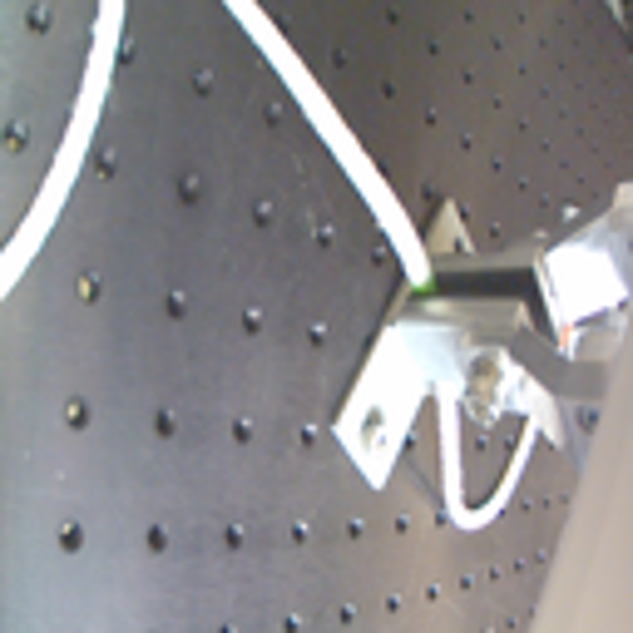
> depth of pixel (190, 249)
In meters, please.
0.136 m
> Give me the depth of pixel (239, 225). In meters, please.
0.145 m
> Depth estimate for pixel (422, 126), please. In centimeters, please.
19.3 cm
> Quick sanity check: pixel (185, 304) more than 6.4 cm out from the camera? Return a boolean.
true
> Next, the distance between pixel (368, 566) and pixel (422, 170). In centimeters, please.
11.2 cm
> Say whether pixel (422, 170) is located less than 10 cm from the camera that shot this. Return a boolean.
false
